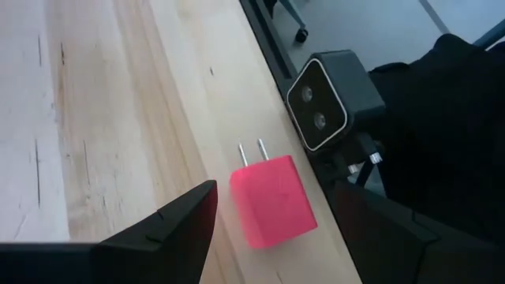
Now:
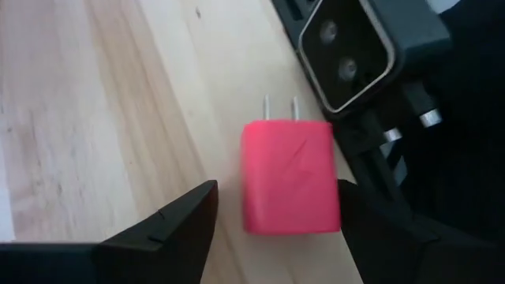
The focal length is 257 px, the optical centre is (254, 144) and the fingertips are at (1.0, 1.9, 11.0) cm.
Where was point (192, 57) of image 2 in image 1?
[207, 105]
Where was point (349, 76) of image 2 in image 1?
[322, 126]
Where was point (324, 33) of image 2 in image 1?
[304, 93]
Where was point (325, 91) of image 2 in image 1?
[304, 134]
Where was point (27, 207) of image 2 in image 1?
[79, 215]
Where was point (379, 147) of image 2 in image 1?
[347, 177]
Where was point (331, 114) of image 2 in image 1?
[309, 151]
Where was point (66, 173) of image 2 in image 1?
[109, 189]
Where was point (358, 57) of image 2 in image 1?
[327, 113]
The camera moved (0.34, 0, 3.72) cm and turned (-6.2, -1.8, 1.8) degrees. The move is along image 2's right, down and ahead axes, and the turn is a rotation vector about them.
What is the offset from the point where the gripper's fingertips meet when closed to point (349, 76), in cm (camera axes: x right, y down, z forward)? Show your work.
In image 1: (322, 126)
Lens distortion: small
With the camera's turn undone = (322, 126) rotated by (6.2, 1.8, -1.8) degrees = (331, 95)
Parallax in y = 95 - 76 = 19 px
Pixels from centre = 95 - 144 = -49 px
Depth = (focal length × move down - pixels from centre × move ahead) / parallax = (257 × 0 - (-49) × 3.72) / 19 = (0 - (-182.28)) / 19 = 182.28 / 19 = 9.6 cm
Right of the camera = (x - centre x) × depth / focal length = (349 - 254) × 9.6 / 257 = 3.5 cm
Down from the camera = (y - centre y) × depth / focal length = (76 - 144) × 9.6 / 257 = -2.5 cm
From the fingertips = (right, down, depth) - fingertips = (3.5, -2.5, 9.6) - (1.0, 1.9, 11.0) = (2.5, -4.4, -1.4) cm
Is that point where the fingertips would close? no
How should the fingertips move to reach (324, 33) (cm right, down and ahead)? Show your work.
In image 1: (304, 93)
Lens distortion: small
With the camera's turn undone = (304, 93) rotated by (6.2, 1.8, -1.8) degrees = (312, 61)
Parallax in y = 61 - 33 = 28 px
Pixels from centre = 61 - 144 = -83 px
Depth = (focal length × move down - pixels from centre × move ahead) / parallax = (257 × 0 - (-83) × 3.72) / 28 = (0 - (-308.76)) / 28 = 308.76 / 28 = 11.0 cm
Right of the camera = (x - centre x) × depth / focal length = (324 - 254) × 11.0 / 257 = 3.0 cm
Down from the camera = (y - centre y) × depth / focal length = (33 - 144) × 11.0 / 257 = -4.8 cm
From the fingertips = (right, down, depth) - fingertips = (3.0, -4.8, 11.0) - (1.0, 1.9, 11.0) = (2.0, -6.7, 0.0) cm
Is that point where the fingertips would close? no
